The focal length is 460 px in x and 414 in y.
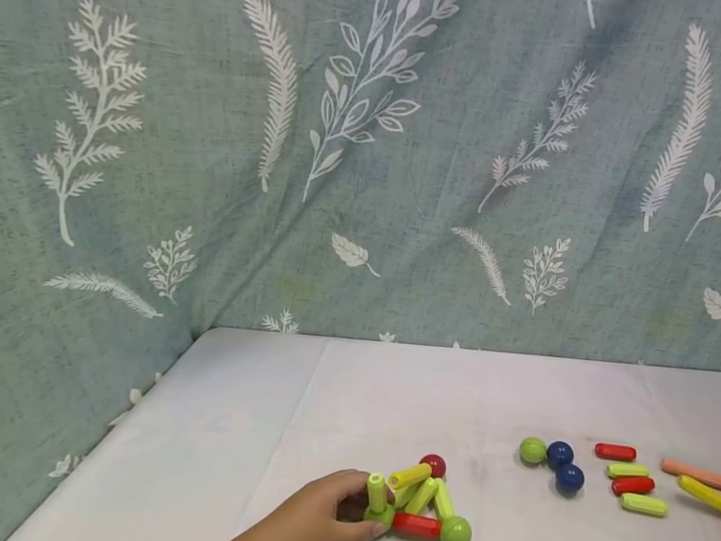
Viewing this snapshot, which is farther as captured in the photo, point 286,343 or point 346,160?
point 286,343

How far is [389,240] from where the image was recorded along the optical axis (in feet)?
2.409

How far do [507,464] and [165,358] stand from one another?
0.538m

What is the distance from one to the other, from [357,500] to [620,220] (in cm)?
54.8

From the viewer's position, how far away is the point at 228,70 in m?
0.581

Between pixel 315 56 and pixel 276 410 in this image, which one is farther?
pixel 276 410

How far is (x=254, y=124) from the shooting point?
626mm

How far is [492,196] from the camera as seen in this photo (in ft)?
2.207

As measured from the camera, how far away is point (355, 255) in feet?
2.524

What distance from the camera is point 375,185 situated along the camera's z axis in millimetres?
710

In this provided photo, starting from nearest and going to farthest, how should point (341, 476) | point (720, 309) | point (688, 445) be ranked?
point (341, 476) < point (688, 445) < point (720, 309)

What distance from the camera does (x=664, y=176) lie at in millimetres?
589

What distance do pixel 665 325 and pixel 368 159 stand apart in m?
0.577

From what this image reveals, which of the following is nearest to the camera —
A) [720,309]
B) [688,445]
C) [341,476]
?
[341,476]

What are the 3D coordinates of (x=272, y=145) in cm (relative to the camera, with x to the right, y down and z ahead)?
(-11.7, -19.0, 65.7)

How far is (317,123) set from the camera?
0.670 metres

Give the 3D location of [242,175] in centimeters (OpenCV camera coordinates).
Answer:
(-15.5, -14.4, 66.2)

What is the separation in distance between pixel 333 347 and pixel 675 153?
0.647 metres

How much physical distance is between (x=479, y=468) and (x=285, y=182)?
521 millimetres

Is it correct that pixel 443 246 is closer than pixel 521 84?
No

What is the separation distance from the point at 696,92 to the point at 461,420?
0.609m

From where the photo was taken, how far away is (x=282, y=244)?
79.9cm

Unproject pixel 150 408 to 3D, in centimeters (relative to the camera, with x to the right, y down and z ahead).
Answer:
(-28.3, 21.2, 73.2)
